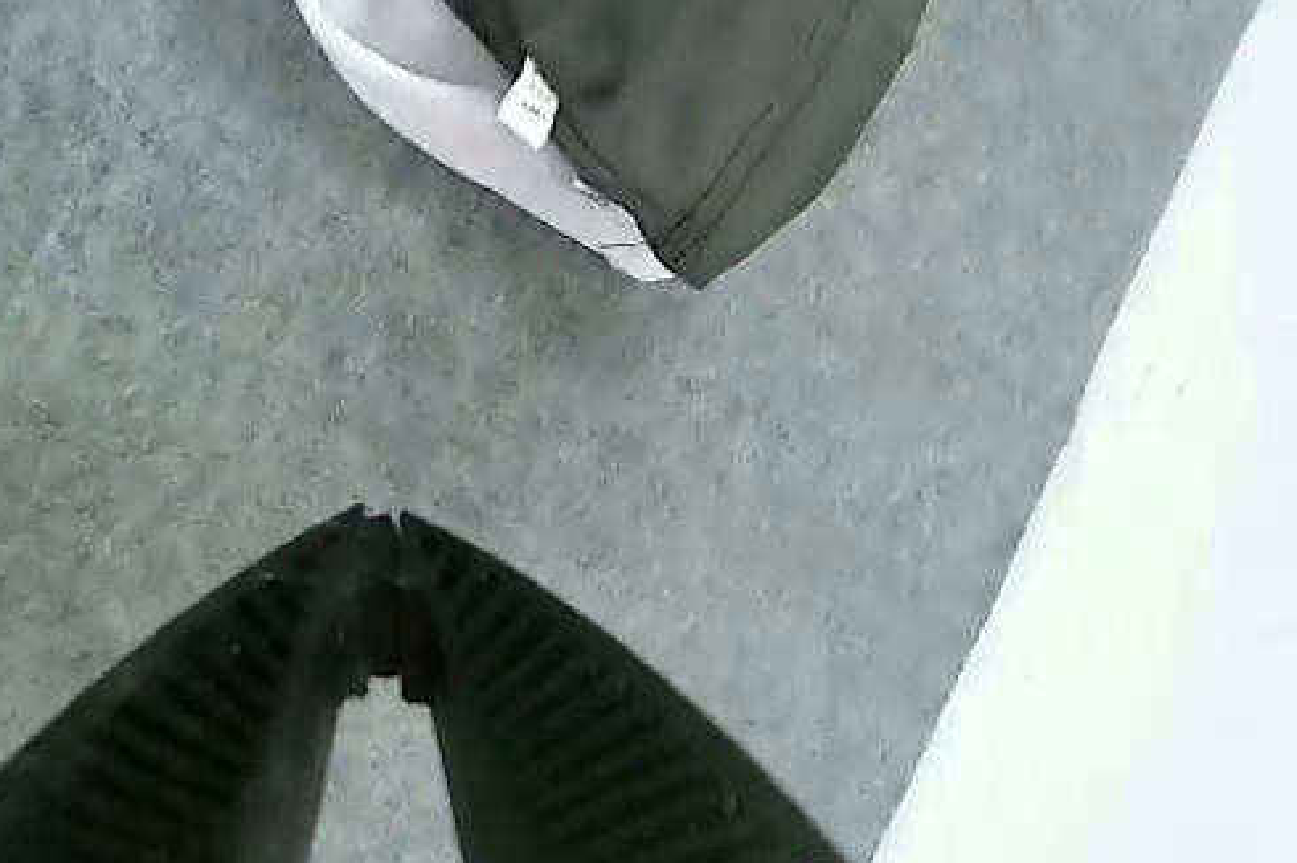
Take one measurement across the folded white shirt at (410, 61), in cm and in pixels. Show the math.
Actual span ~ 2.7 cm
Edge pixels: (363, 102), (459, 19)
Apparent span = sqrt((459 - 363)**2 + (102 - 19)**2) = 127 px
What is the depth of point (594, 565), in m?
0.344
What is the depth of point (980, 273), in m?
0.424
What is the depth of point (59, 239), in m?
0.239
